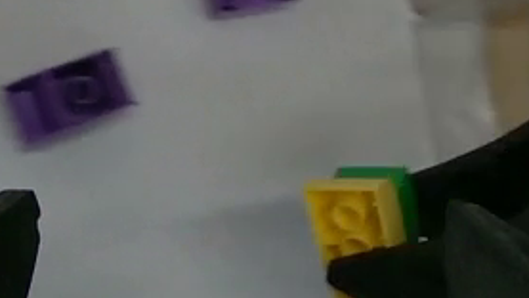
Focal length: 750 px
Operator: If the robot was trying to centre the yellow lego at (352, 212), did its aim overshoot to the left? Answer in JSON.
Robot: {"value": "yes"}
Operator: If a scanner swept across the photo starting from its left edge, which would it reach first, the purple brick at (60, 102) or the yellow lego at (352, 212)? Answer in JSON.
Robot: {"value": "the purple brick"}
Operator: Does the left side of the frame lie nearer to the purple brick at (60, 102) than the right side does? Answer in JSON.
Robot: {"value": "yes"}
